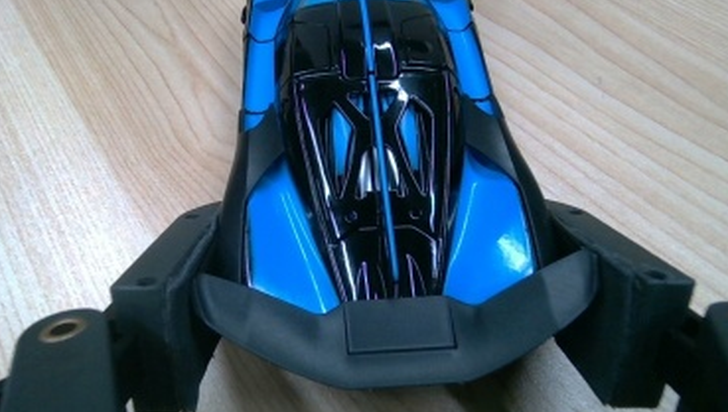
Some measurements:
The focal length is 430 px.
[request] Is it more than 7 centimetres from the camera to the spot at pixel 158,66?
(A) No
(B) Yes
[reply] (B)
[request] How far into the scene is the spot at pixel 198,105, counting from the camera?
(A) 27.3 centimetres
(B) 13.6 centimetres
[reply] (B)
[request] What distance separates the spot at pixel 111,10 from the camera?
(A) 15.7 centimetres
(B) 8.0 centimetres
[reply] (A)
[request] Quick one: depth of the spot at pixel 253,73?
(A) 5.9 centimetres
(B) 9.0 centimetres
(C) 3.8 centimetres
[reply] (B)
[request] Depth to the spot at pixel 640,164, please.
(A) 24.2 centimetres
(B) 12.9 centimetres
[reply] (B)
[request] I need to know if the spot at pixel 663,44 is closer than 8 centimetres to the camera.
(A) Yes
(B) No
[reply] (B)
